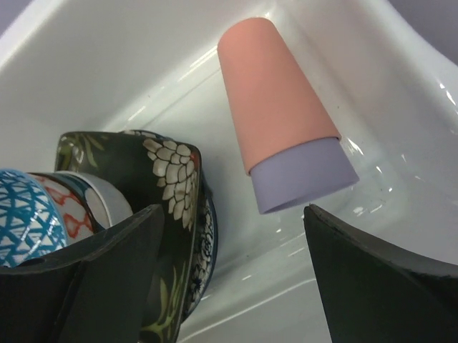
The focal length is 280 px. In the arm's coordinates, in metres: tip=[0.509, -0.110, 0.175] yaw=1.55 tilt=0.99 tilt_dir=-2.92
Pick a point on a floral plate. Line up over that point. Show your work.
Floral plate: at (153, 171)
Spot straight below the gripper: (284, 202)
Error right in the picture ≈ -0.122 m
Error up in the picture ≈ 0.031 m
Picture right, in the arm's axes = (cos(yaw), sin(yaw)) = (cos(1.55), sin(1.55)) = (0.021, 1.000)
Picture up, in the arm's axes = (-sin(yaw), cos(yaw)) = (-1.000, 0.021)
Move = error right × picture right + error up × picture up = -0.122 × (0.021, 1.000) + 0.031 × (-1.000, 0.021) = (-0.034, -0.121) m
Target = tip + move = (0.509, -0.110) + (-0.034, -0.121) = (0.475, -0.231) m
Distance to move = √((-0.034)² + (-0.121)²) = 0.126 m
Lined up already (within 0.02 m)? 0.126 ≥ 0.02, so no
